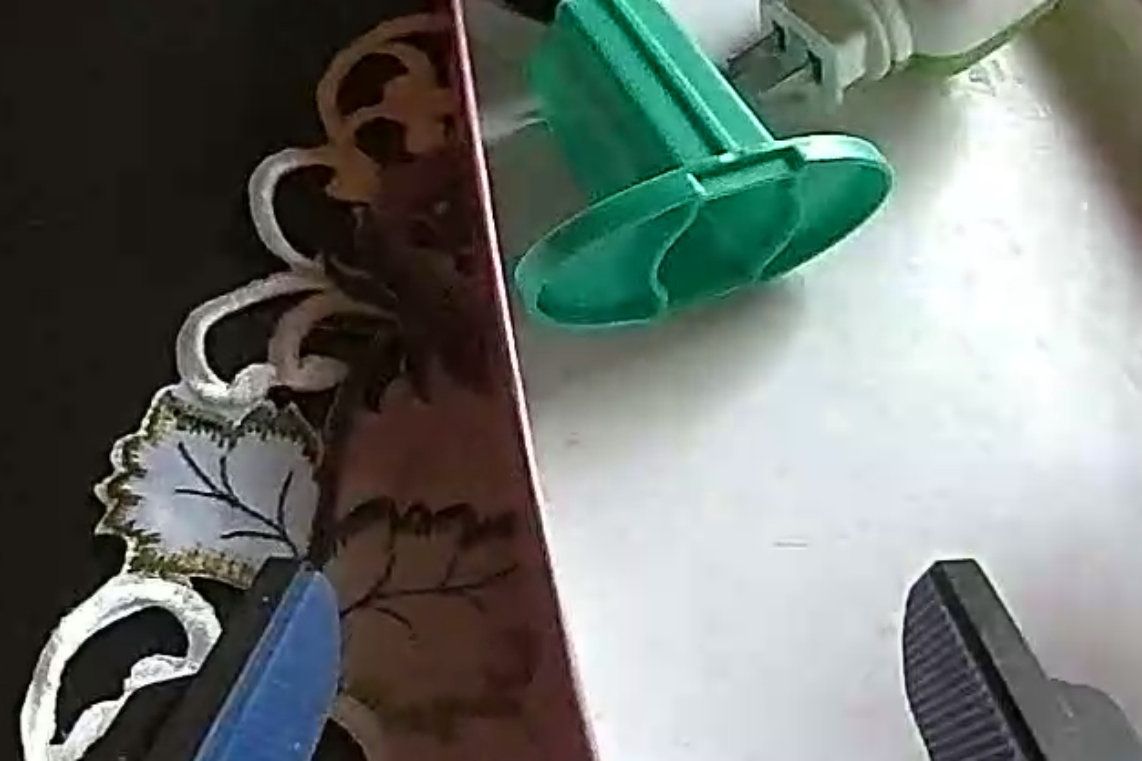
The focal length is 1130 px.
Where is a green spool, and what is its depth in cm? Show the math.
Position in the image: (697, 208)
Edges: (563, 327), (731, 88)
Span in the image = √((731 − 563)² + (327 − 88)²) = 292 px
Actual span ≈ 5.3 cm
Depth = focal length × actual span ÷ span in the image = 1130 × 5.3 ÷ 292 = 20.5 cm
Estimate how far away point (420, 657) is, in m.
0.17
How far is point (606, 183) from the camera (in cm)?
20.8
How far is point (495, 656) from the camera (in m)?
0.17
